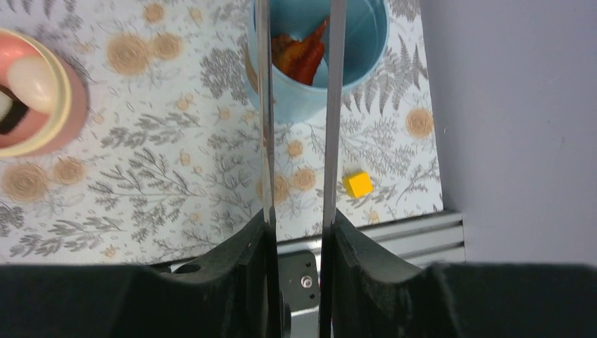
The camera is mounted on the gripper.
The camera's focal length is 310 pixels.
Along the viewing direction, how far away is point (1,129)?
291 millimetres

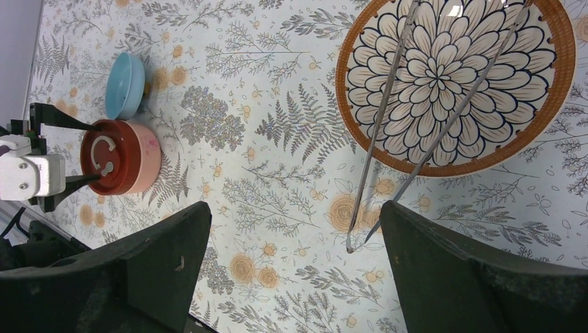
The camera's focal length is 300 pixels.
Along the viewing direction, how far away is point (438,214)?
319 millimetres

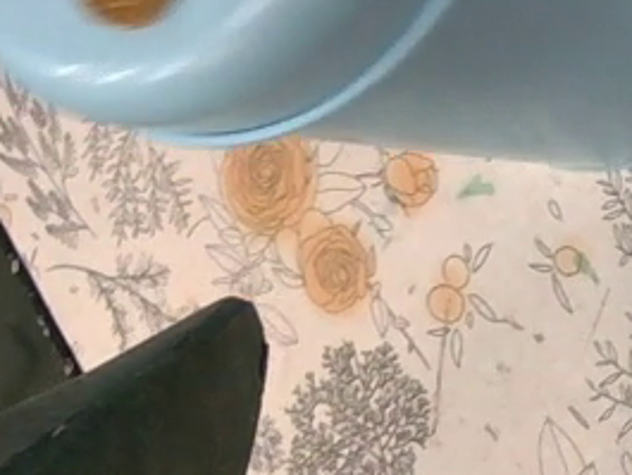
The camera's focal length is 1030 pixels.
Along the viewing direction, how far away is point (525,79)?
175 millimetres

